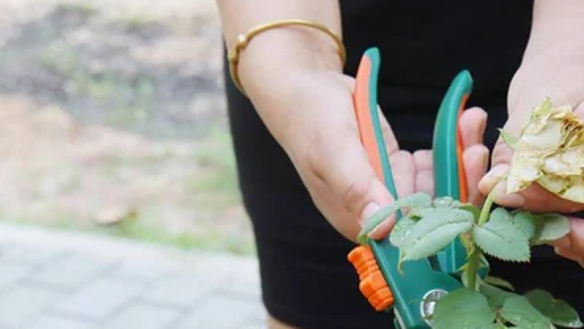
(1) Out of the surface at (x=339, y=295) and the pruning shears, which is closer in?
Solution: The pruning shears
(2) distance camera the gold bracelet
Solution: 1148 mm
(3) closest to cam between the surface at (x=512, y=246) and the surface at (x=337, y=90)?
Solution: The surface at (x=512, y=246)
